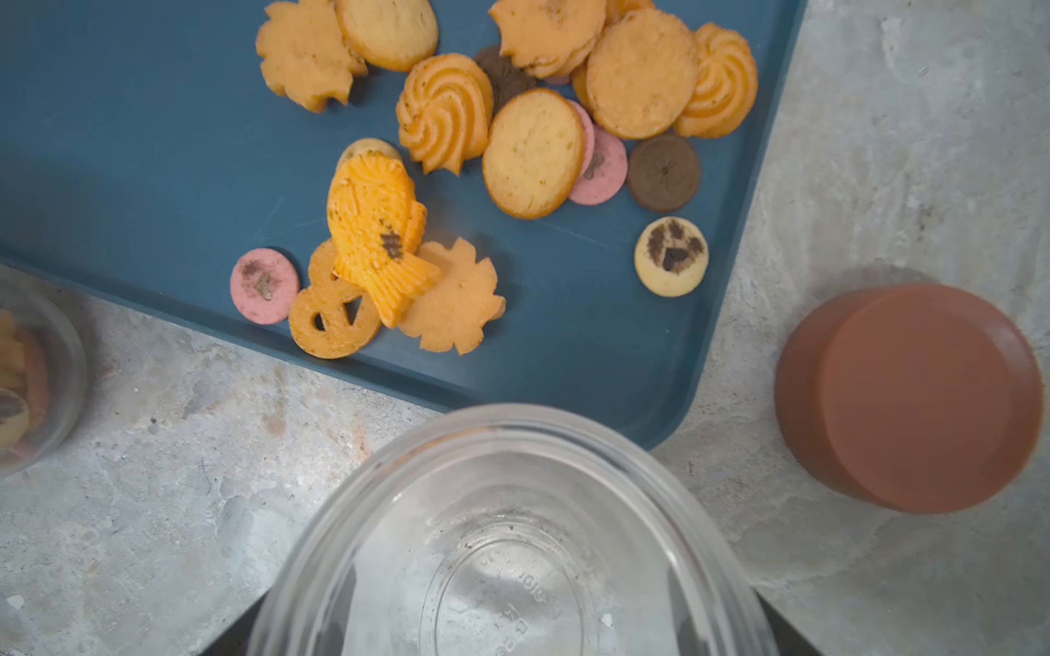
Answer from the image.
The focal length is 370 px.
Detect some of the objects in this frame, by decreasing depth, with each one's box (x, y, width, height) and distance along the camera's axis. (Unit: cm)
1. blue tray: [0, 0, 805, 448], 16.9 cm
2. pink round cookie: [230, 248, 70, 77], 16.2 cm
3. pretzel-shaped cookie: [289, 240, 91, 119], 16.1 cm
4. round beige cookie: [634, 216, 75, 81], 15.3 cm
5. pink round cookie: [569, 126, 59, 80], 15.2 cm
6. dark brown round cookie: [627, 133, 74, 80], 15.2 cm
7. swirl cookie: [256, 0, 112, 113], 14.8 cm
8. round beige cookie: [335, 0, 104, 72], 14.7 cm
9. dark brown round cookie: [474, 44, 64, 72], 14.7 cm
10. swirl cookie: [674, 23, 84, 115], 14.4 cm
11. round beige cookie: [482, 89, 104, 130], 14.2 cm
12. swirl cookie: [396, 54, 98, 121], 14.0 cm
13. round beige cookie: [586, 9, 113, 130], 13.8 cm
14. orange fish-shaped cookie: [328, 151, 113, 177], 13.7 cm
15. swirl cookie: [489, 0, 117, 78], 13.2 cm

